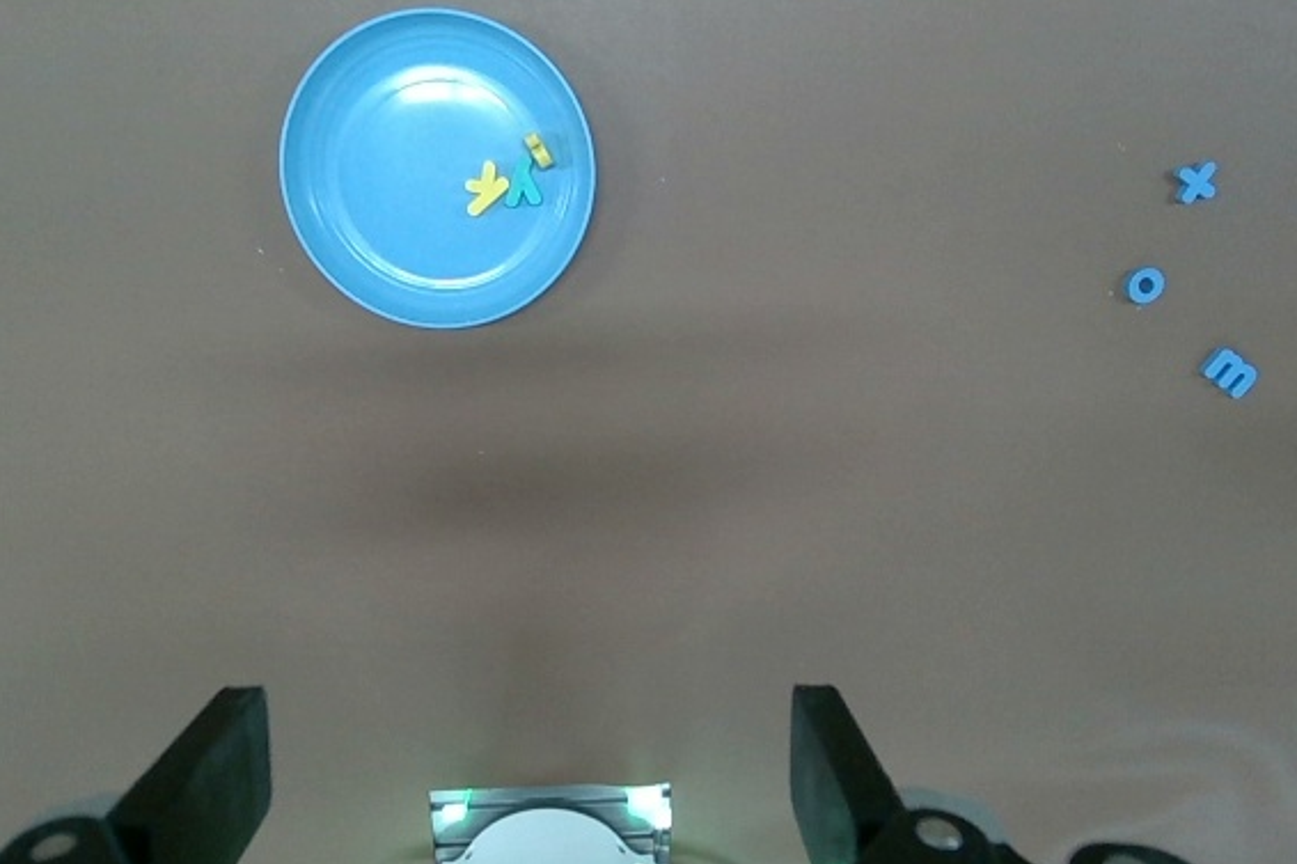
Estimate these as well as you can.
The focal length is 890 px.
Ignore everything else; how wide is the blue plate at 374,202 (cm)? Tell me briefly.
It measures about 19.9 cm.
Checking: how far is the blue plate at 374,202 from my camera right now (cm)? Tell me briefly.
The depth is 58.1 cm.
